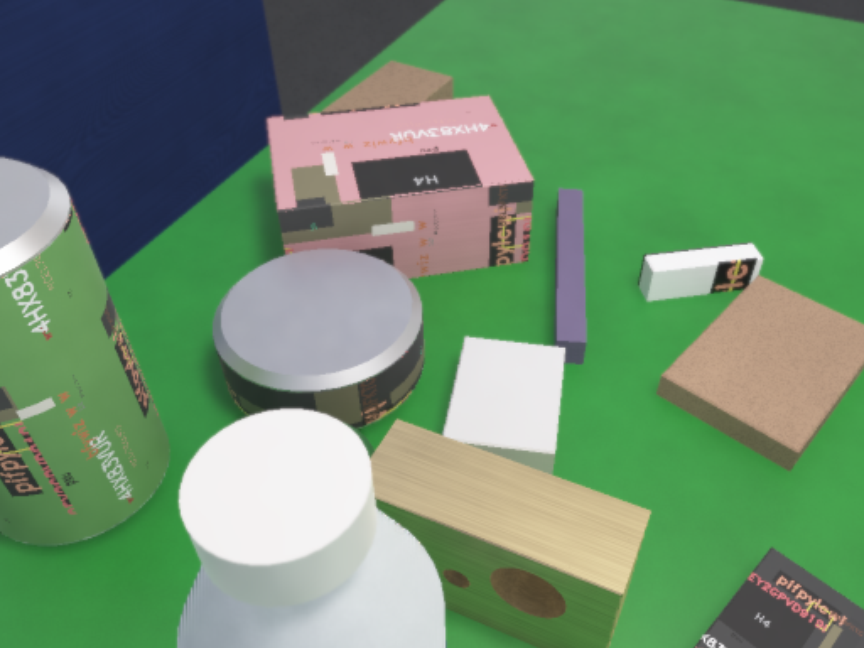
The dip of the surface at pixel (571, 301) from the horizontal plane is 0 deg.
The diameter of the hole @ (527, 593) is 2.5 cm.
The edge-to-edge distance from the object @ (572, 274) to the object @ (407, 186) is 1.4 cm.
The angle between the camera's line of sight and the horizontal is 43 deg.
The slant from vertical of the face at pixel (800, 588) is 90 deg.
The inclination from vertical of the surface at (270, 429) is 90 deg.
